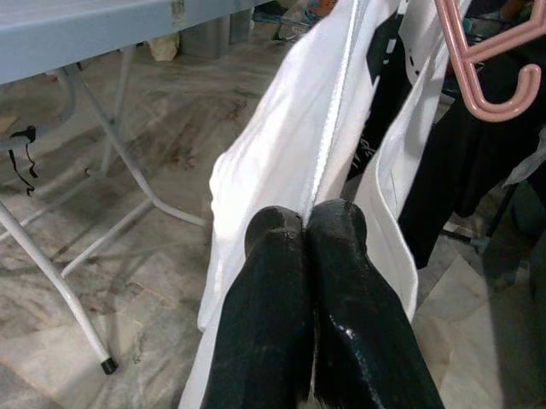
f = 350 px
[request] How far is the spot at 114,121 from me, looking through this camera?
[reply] Close to 88.4 cm.
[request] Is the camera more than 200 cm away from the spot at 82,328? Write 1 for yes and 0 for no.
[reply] 0
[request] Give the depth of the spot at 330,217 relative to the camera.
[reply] That's 8.5 cm.
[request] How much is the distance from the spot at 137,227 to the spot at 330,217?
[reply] Close to 106.6 cm.
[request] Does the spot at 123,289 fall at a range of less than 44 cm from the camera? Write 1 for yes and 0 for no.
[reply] 0
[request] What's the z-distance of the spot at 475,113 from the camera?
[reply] Depth: 20.1 cm.
